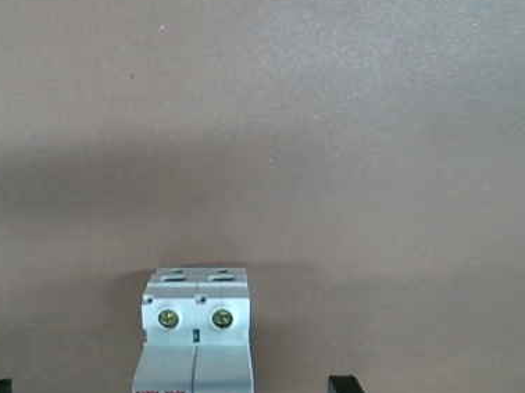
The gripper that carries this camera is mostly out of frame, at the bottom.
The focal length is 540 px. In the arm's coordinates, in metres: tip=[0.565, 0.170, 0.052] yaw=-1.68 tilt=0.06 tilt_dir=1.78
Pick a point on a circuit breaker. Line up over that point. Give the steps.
Circuit breaker: at (192, 385)
Where the gripper would land: (170, 388)
Error right in the picture ~ 0.007 m
Error up in the picture ~ 0.003 m
Picture right, in the arm's axes = (cos(yaw), sin(yaw)) = (cos(-1.68), sin(-1.68)) = (-0.109, -0.994)
Picture up, in the arm's axes = (-sin(yaw), cos(yaw)) = (0.994, -0.109)
Move = error right * picture right + error up * picture up = 0.007 * (-0.109, -0.994) + 0.003 * (0.994, -0.109) = (0.002, -0.007) m
Goal = tip + move = (0.565, 0.170) + (0.002, -0.007) = (0.567, 0.163) m
Distance to move = sqrt(0.002**2 + (-0.007)**2) = 0.007 m
Already lined up (within 0.02 m)? 0.007 < 0.02, so yes
